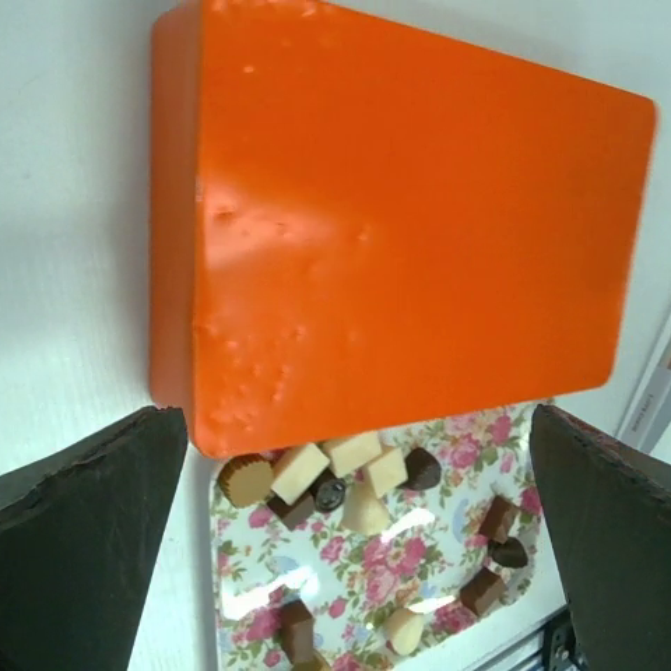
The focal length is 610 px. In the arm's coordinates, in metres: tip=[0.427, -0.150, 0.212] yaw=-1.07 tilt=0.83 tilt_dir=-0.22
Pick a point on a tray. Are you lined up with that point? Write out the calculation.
Tray: pixel (373, 559)
Going straight down, the gripper lands at: (130, 290)
Offset right in the image ≈ 0.146 m
Offset up in the image ≈ -0.214 m
Image right, in the arm's axes = (cos(yaw), sin(yaw)) = (cos(-1.07), sin(-1.07)) = (0.480, -0.877)
Image up, in the arm's axes = (-sin(yaw), cos(yaw)) = (0.877, 0.480)
Move = offset right × image right + offset up × image up = 0.146 × (0.480, -0.877) + (-0.214) × (0.877, 0.480) = (-0.118, -0.231) m
New position = tip + move = (0.427, -0.150) + (-0.118, -0.231) = (0.309, -0.381) m
Length of the move = √((-0.118)² + (-0.231)²) = 0.259 m
Lined up (within 0.02 m)? 0.259 ≥ 0.02, so no
